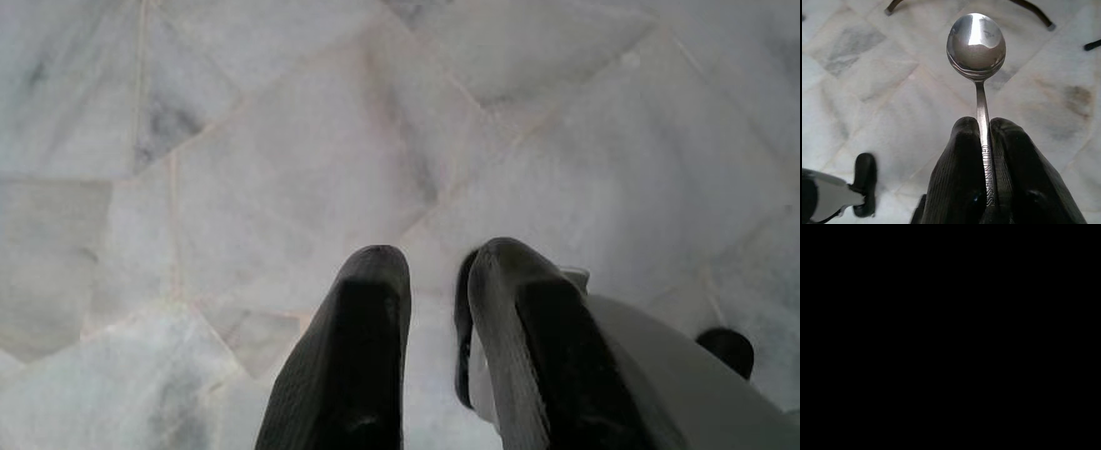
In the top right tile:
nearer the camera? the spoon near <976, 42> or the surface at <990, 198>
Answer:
the surface at <990, 198>
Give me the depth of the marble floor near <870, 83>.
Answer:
~0.707 m
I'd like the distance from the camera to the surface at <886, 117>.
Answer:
~0.676 m
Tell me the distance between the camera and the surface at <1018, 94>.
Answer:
~0.656 m
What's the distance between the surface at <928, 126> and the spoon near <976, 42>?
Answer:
~0.553 m
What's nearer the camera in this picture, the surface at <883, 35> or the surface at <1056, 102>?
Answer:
the surface at <1056, 102>
